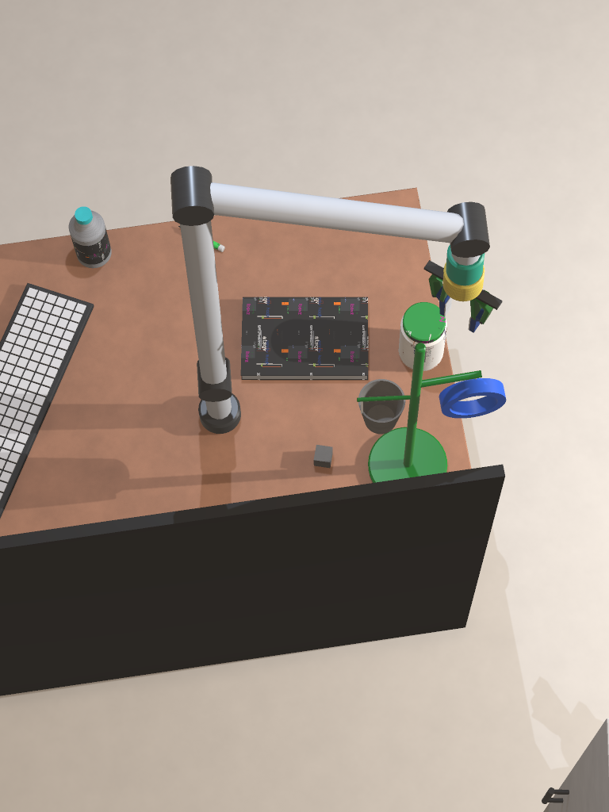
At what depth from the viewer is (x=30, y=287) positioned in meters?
3.170

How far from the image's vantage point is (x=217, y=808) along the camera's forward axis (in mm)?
3438

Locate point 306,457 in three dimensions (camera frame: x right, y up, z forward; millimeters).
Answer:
(3, -89, 3051)

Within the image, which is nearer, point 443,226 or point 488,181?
point 443,226

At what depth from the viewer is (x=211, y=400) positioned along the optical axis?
294.0 cm

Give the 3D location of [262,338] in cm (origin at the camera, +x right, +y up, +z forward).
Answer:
(-7.6, 12.1, 311.6)

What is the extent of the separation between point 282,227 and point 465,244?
79.4 cm

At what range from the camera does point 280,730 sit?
349.4 cm

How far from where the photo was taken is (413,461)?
9.942 ft

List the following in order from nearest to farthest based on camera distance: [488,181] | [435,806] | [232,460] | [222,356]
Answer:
1. [222,356]
2. [232,460]
3. [435,806]
4. [488,181]

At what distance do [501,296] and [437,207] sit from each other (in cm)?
26.1

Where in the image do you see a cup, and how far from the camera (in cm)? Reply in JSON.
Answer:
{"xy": [381, 410], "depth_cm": 286.5}

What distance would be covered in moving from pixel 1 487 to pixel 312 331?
614mm

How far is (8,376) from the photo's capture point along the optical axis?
10.173 ft

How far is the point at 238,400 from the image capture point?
3.060 metres

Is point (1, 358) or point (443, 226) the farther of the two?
point (1, 358)

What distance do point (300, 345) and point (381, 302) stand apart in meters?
0.174

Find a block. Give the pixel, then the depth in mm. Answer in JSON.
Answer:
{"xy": [323, 456], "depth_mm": 3021}

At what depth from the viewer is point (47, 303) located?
10.358 ft
